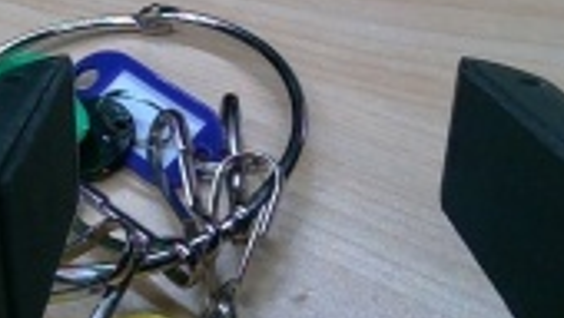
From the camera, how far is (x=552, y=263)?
83 millimetres

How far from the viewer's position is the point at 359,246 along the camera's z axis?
14.6 centimetres

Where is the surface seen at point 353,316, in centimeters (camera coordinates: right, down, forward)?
(1.3, 2.8, 13.7)

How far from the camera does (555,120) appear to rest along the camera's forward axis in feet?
0.28

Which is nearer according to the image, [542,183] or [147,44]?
[542,183]

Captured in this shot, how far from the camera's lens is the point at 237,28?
7.00 inches

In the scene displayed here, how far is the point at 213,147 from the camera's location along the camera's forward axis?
0.508ft

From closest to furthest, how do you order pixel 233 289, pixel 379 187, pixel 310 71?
pixel 233 289, pixel 379 187, pixel 310 71

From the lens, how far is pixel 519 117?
8.8cm

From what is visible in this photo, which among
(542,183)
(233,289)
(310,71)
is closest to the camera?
(542,183)

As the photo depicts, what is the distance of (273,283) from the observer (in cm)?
14.2

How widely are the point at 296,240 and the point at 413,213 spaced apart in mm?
24

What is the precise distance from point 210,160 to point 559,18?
0.316ft

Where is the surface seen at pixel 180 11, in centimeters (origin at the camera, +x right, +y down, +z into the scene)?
(-2.6, -3.8, 18.3)

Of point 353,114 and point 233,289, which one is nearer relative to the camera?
point 233,289

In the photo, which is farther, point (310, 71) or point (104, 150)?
point (310, 71)

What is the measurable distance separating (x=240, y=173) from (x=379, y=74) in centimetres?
4.9

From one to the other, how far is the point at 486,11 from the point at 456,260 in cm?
7.4

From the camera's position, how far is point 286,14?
18.9cm

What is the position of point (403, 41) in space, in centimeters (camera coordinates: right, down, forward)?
(3.0, -3.0, 18.2)

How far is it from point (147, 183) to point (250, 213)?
1.24 inches

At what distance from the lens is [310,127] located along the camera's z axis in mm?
166
